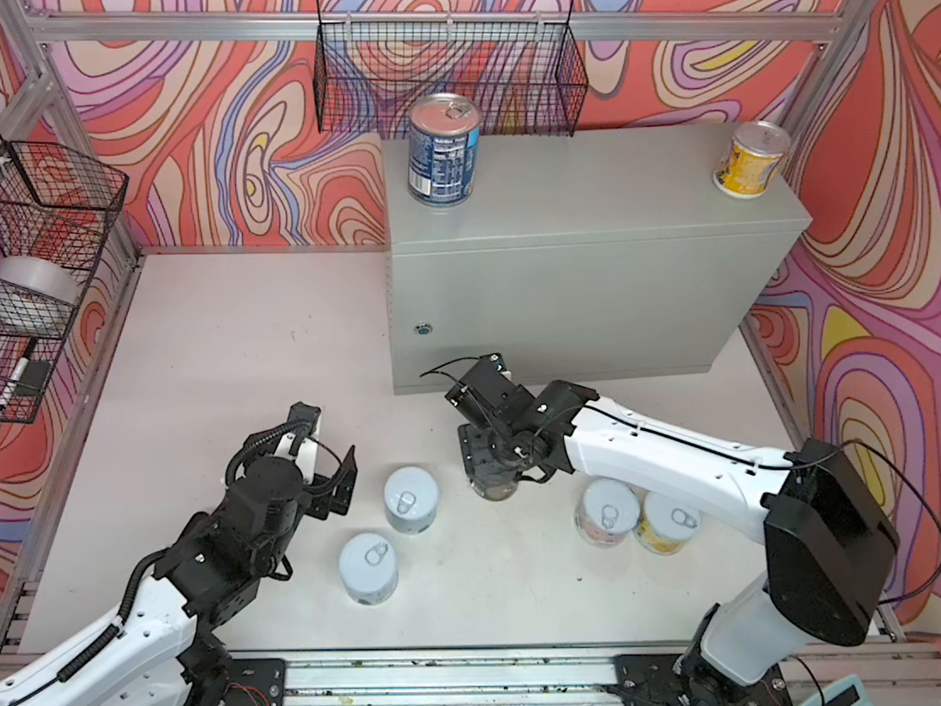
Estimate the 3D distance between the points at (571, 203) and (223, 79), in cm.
59.9
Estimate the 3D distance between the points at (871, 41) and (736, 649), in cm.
87.0
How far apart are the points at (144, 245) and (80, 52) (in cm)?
40.1
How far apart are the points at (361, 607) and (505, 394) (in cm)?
36.3
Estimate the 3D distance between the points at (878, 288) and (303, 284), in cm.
95.8
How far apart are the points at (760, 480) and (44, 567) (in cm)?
87.6
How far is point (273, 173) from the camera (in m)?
1.15
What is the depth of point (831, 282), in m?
0.97
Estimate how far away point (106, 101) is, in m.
1.03
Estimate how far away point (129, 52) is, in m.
0.97
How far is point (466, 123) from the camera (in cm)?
73.9
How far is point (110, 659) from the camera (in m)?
0.50
